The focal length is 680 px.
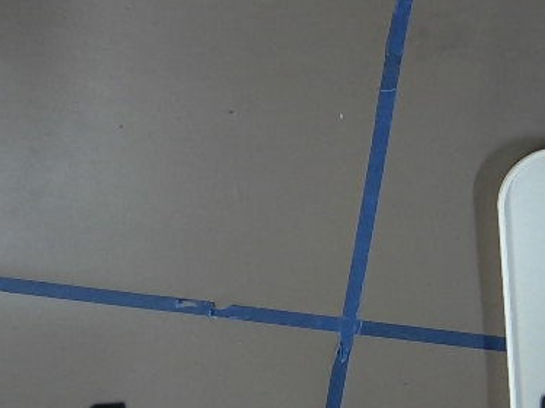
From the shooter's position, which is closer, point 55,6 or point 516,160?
point 55,6

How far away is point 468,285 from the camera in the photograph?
43.4cm

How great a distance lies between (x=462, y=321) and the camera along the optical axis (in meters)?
0.440

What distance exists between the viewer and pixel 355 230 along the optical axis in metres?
0.425

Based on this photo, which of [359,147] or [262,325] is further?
[262,325]

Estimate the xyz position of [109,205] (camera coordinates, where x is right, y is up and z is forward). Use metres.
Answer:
(-0.101, -0.001, 0.421)

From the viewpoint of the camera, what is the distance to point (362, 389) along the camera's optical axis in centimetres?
45.2

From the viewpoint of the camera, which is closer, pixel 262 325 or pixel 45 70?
pixel 45 70

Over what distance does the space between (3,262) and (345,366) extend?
0.228m

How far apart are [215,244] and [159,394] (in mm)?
110

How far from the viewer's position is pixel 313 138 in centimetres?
41.1

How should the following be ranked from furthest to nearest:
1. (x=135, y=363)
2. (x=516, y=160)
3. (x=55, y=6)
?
1. (x=135, y=363)
2. (x=516, y=160)
3. (x=55, y=6)

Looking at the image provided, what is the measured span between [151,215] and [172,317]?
6.8cm

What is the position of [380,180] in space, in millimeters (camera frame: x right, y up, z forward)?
(67, 14, 418)

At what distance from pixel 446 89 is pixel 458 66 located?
15 millimetres

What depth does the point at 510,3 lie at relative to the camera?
39.2cm

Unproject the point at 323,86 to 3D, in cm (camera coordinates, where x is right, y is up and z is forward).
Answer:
(3.1, 7.1, 40.3)

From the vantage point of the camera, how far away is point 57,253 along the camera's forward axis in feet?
1.405

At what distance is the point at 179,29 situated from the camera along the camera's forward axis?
1.293 feet

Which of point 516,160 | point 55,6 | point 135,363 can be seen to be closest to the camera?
point 55,6

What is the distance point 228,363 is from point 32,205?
160 millimetres

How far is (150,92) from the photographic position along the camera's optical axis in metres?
0.403

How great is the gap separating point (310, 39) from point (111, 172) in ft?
0.477
